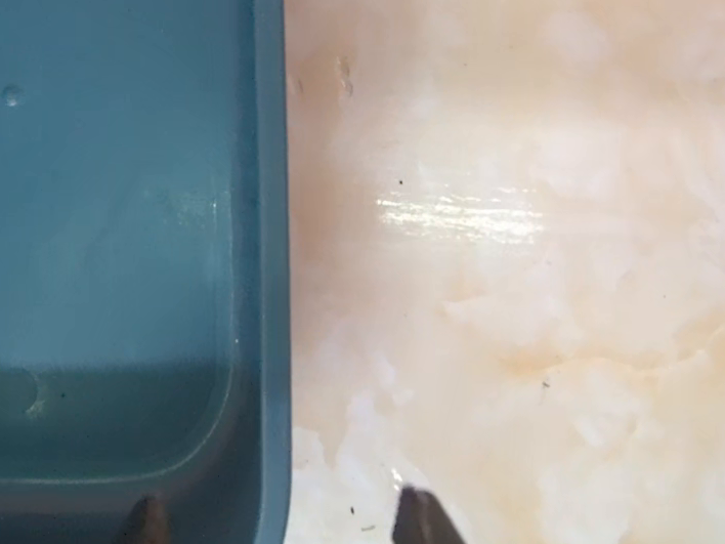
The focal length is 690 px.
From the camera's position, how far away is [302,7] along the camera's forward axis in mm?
185

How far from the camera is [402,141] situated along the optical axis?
0.632 ft

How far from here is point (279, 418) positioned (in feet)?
0.440

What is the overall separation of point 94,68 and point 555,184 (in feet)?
0.435

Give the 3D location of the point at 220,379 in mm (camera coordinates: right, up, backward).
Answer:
(-41, -27, -197)

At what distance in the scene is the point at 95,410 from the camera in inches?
7.75

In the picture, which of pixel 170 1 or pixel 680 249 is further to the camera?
pixel 680 249

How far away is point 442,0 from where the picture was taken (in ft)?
0.613

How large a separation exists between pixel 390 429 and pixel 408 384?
0.013 meters

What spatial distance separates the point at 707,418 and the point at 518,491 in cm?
5.4

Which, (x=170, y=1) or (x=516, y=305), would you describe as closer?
(x=170, y=1)

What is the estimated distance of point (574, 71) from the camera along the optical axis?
192mm

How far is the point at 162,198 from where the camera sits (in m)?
0.188

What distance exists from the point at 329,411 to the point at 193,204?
67mm

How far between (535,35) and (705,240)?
0.228 feet

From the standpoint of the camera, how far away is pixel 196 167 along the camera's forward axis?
18.7 cm

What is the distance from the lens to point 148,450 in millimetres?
199

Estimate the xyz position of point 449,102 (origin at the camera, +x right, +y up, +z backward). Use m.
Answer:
(0.024, 0.045, -0.192)

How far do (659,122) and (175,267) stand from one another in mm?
139

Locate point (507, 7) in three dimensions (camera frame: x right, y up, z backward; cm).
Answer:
(4.0, 7.0, -18.8)
